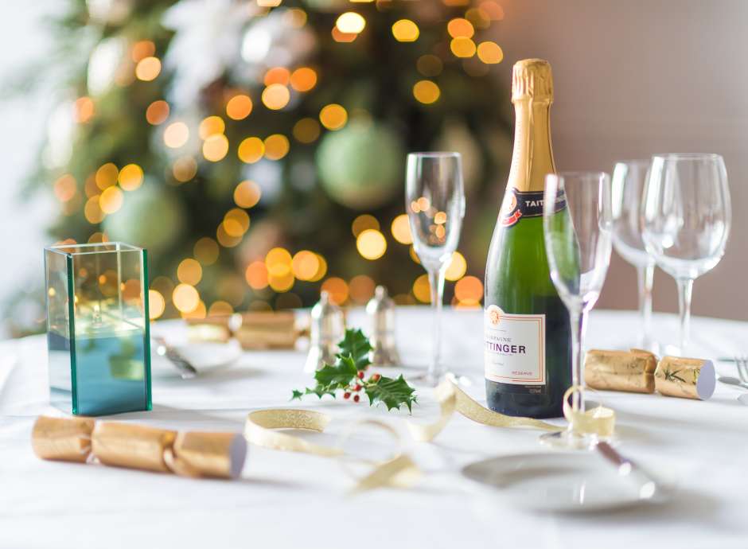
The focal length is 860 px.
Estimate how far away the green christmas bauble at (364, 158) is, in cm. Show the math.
Edge pixels: (359, 118), (359, 208)
Physical span ≈ 22.3 cm
Span in pixels = 208 − 118 = 90 px
Distance from the camera = focal length × physical span / span in pixels = 860 × 22.3 / 90 = 213.1 cm
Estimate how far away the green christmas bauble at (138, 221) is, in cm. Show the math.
Edge pixels: (156, 180), (111, 240)
Physical span ≈ 19.4 cm
Span in pixels = √((156 − 111)² + (240 − 180)²) = 75 px
Distance from the camera = focal length × physical span / span in pixels = 860 × 19.4 / 75 = 222.5 cm
